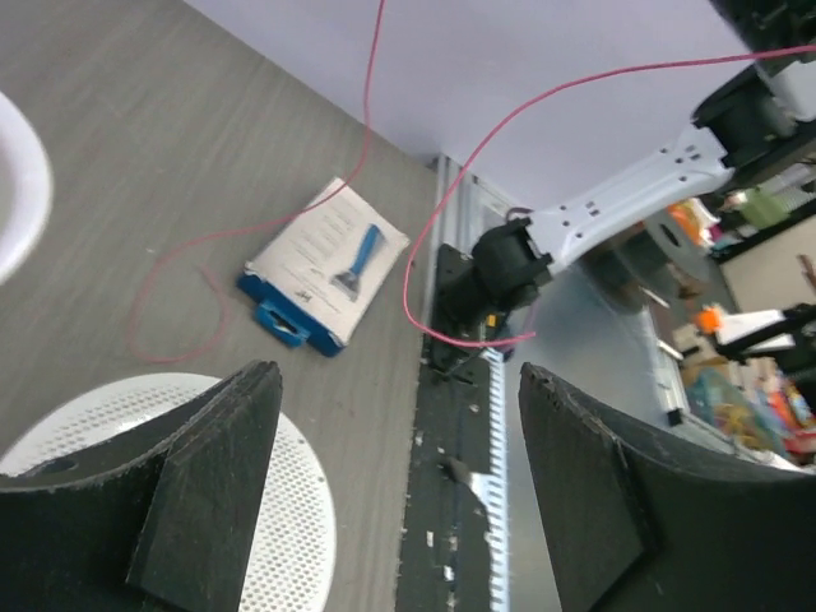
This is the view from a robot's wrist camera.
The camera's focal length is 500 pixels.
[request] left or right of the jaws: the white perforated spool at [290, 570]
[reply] left
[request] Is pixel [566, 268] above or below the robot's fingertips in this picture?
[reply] above
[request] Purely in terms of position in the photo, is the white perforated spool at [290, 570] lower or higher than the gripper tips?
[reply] lower
